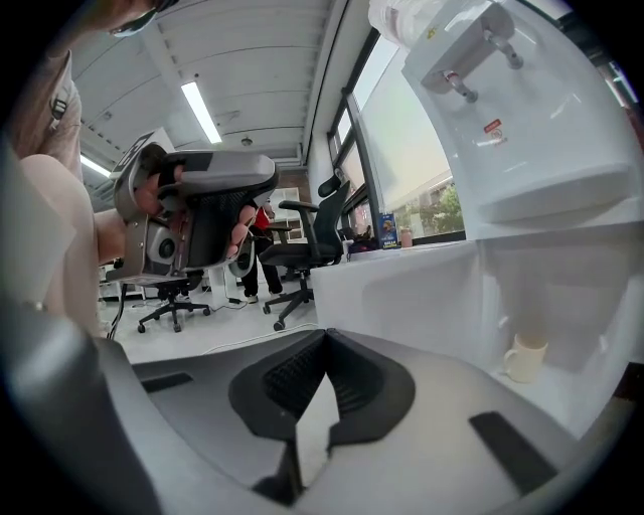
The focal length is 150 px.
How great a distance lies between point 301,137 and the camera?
2648mm

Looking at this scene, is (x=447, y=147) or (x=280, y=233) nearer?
(x=447, y=147)

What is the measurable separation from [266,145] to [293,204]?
2.919m

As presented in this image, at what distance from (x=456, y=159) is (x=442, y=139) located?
0.053 metres

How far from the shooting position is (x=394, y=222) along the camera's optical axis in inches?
43.56

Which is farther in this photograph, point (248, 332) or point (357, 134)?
point (357, 134)

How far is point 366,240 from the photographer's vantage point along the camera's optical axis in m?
1.507

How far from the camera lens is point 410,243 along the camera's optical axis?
1009 millimetres

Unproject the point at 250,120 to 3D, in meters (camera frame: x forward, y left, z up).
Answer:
(1.933, 1.298, 2.272)

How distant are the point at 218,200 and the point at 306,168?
3.708 m

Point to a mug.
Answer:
(522, 357)

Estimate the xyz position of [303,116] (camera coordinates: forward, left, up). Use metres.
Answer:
(2.109, 0.402, 2.400)

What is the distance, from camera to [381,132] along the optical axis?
1168 millimetres

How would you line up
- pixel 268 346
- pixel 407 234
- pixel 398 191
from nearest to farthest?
pixel 268 346, pixel 407 234, pixel 398 191

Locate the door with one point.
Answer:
(403, 293)

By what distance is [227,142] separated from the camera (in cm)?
227.9

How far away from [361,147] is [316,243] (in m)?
1.277

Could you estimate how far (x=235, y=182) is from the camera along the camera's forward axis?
106 mm

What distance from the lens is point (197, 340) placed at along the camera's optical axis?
0.701m
